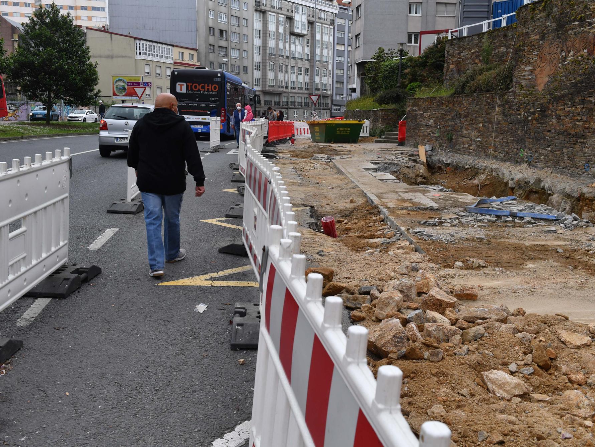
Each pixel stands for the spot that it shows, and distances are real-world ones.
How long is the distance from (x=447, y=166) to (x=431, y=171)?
824 mm

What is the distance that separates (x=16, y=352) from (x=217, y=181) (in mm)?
10518

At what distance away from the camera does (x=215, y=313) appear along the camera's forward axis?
5.42 m

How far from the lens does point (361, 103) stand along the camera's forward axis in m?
45.1

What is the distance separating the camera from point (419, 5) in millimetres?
55699

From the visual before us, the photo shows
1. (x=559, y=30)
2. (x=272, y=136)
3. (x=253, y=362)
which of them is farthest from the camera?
(x=272, y=136)

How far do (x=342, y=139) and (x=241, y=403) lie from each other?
29.2 meters

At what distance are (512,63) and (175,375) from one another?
1678 cm

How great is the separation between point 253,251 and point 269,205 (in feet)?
3.51

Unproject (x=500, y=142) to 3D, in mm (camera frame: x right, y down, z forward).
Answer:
(5859, -2353, 17422)

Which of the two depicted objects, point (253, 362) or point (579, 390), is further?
point (253, 362)

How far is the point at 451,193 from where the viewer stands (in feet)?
42.8

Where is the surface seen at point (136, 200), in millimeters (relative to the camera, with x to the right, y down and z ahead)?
(-2985, -433, 11253)

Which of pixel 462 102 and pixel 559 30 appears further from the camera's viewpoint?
pixel 462 102

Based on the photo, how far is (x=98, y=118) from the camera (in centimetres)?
6586

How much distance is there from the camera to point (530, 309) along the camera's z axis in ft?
17.4

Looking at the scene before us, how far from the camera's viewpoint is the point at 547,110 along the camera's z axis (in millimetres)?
14551

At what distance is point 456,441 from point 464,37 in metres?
24.6

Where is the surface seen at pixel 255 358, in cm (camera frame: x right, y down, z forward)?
(-31, 101, 453)

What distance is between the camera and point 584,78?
42.2 feet

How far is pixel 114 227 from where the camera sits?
9.04 metres

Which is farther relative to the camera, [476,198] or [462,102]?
[462,102]

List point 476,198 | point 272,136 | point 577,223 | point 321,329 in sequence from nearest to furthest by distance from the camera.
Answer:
point 321,329 < point 577,223 < point 476,198 < point 272,136
